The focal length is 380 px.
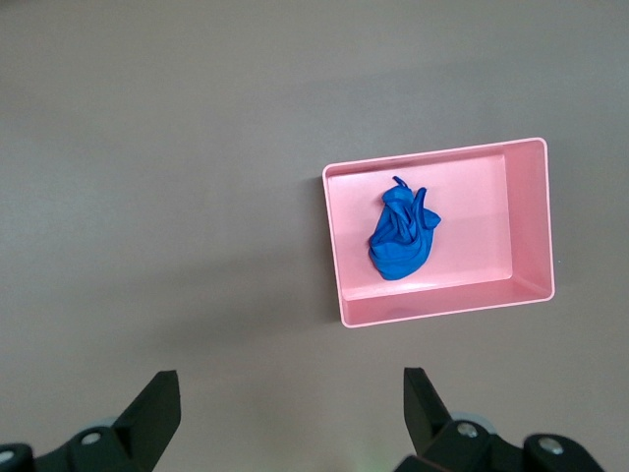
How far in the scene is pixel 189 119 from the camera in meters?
0.612

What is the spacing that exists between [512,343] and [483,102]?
1.368ft

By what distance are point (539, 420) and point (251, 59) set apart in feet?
2.637

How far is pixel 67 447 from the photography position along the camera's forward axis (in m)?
0.102

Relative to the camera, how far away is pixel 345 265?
2.122 ft

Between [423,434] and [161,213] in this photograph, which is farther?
[161,213]

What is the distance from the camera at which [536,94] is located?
0.613 m

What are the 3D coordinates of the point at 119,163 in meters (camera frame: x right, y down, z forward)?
(-0.324, -0.121, 0.620)

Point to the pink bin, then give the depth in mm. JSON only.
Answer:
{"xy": [442, 304], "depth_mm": 594}

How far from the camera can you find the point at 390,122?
0.616 metres

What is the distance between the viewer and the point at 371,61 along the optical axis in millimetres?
603

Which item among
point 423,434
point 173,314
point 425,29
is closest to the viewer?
point 423,434

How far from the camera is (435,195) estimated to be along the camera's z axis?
0.633 m

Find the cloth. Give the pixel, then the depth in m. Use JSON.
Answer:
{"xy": [401, 236], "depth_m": 0.614}

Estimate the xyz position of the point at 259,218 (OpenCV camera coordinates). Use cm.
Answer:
(-9.5, -3.1, 63.4)

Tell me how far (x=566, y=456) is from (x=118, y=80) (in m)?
0.706

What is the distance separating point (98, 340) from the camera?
2.162 feet

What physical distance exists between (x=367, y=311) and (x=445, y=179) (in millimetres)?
253

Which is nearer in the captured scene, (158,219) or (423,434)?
(423,434)
